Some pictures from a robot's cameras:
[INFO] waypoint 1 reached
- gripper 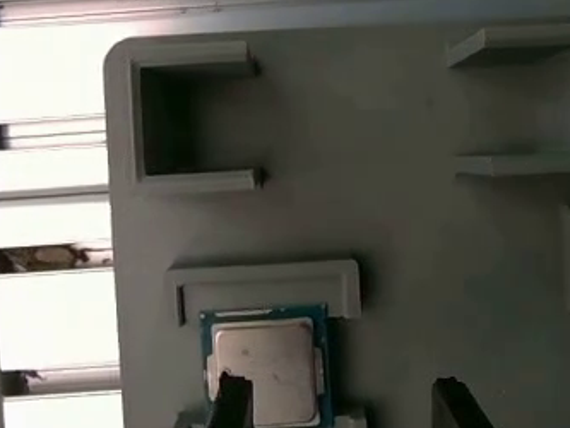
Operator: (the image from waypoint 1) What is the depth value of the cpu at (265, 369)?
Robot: 204 mm.
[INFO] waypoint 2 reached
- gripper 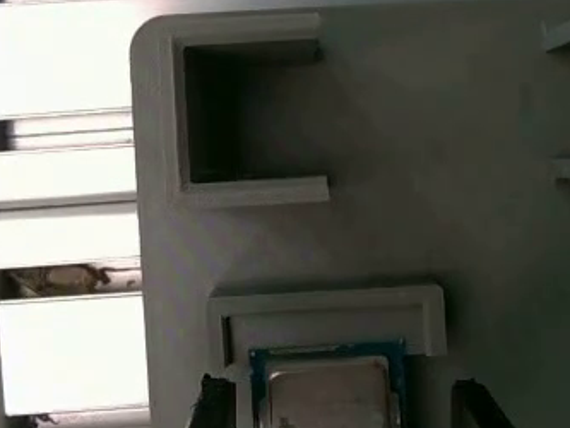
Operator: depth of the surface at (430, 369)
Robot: 180 mm.
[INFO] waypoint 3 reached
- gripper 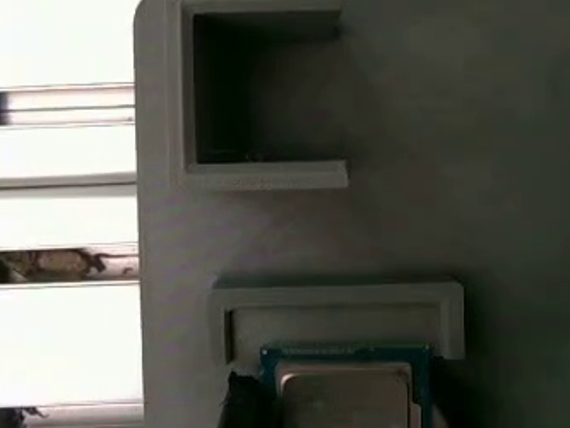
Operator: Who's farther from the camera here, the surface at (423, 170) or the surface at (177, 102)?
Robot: The surface at (423, 170).
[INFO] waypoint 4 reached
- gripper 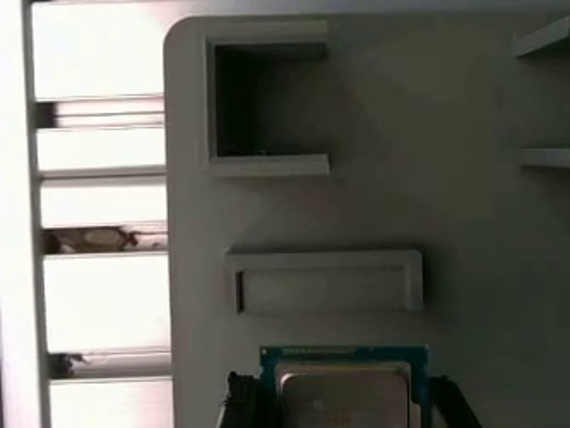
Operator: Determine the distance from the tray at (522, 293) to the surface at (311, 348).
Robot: 87 mm.
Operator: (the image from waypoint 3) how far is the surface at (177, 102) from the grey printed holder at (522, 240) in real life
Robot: 92 mm.
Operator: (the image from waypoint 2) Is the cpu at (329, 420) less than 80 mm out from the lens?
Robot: No.
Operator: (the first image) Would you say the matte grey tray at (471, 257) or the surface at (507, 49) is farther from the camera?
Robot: The matte grey tray at (471, 257).
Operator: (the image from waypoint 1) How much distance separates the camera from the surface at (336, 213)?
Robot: 212 mm.
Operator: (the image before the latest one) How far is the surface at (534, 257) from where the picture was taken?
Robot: 165 mm.
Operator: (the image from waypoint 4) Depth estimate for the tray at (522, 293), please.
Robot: 211 mm.
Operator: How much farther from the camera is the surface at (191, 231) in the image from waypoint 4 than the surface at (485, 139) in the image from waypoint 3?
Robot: 47 mm.
